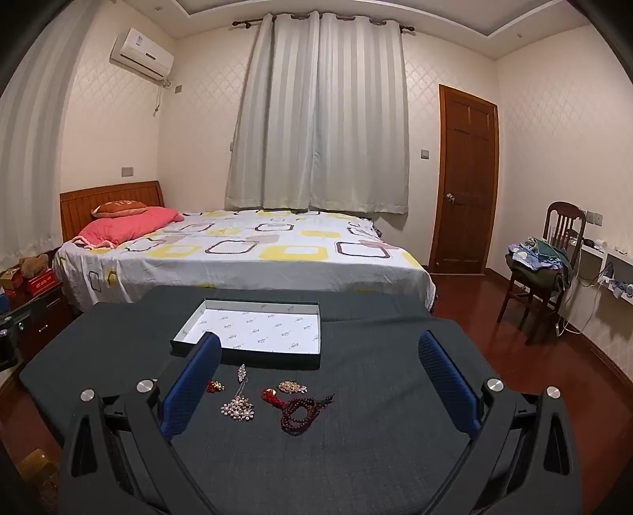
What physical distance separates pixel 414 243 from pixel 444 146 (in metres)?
1.075

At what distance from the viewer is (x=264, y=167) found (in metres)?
2.017

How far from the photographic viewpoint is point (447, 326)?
58.4 centimetres

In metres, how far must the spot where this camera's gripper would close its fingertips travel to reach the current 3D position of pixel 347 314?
0.557

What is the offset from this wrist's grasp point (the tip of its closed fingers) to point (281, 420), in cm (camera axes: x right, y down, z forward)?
(-6.1, 20.7, 19.6)

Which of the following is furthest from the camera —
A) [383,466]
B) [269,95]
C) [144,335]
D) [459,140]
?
[459,140]

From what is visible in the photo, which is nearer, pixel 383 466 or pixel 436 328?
pixel 383 466

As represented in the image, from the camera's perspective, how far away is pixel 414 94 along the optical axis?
1.834 meters

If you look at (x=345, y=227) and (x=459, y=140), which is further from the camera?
(x=459, y=140)

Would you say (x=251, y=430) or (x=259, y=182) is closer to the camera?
(x=251, y=430)

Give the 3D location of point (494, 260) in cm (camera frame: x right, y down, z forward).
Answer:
(207.5, -7.7, 234.1)

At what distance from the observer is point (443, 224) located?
226.3 cm

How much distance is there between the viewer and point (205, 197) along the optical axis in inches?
85.44

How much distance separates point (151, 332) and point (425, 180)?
2.428 metres

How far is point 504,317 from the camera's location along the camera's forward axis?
154.8 cm

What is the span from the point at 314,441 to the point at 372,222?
2013mm

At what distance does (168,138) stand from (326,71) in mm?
1735

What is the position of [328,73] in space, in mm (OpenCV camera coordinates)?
(82, -1772, 1705)

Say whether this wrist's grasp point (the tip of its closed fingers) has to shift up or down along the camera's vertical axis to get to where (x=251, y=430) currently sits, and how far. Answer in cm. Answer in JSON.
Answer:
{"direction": "down", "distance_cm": 21.6}

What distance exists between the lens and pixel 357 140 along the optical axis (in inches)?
76.44

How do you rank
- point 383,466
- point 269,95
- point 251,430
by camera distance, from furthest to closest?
1. point 269,95
2. point 251,430
3. point 383,466

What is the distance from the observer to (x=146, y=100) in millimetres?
1524

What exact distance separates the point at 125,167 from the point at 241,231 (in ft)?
4.949

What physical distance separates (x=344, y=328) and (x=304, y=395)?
234 mm

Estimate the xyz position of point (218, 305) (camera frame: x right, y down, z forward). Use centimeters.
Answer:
(-28.6, 11.0, 63.9)

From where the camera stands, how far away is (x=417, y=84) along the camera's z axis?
179.2 cm

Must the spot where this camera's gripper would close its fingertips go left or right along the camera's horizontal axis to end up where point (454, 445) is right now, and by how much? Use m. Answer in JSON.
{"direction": "right", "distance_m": 0.209}
